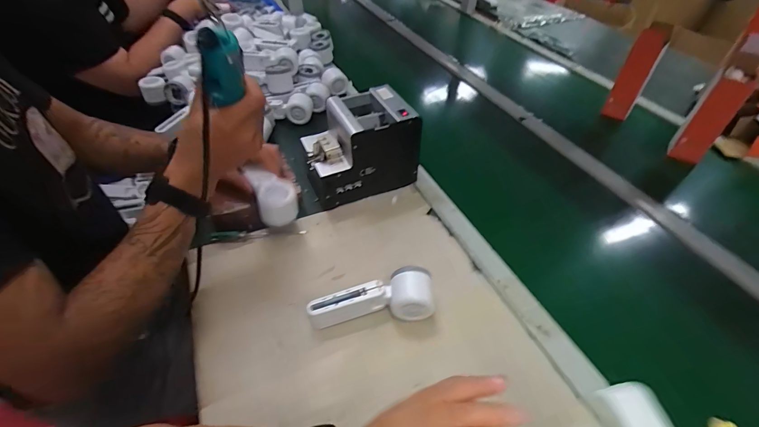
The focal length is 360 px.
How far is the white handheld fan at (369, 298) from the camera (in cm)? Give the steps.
Edges: (306, 306), (433, 294)
Physical size ≈ 17.3 cm
Apparent size = √((433 − 306)² + (306 − 294)²) = 128 px
Depth = focal length × physical size ÷ apparent size = 360 × 17.3 ÷ 128 = 48.7 cm
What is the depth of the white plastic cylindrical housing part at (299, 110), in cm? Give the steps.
Edges: (298, 92), (298, 125)
Physical size ≈ 7.5 cm
Apparent size = 125 − 92 = 33 px
Depth = focal length × physical size ÷ apparent size = 360 × 7.5 ÷ 33 = 81.8 cm
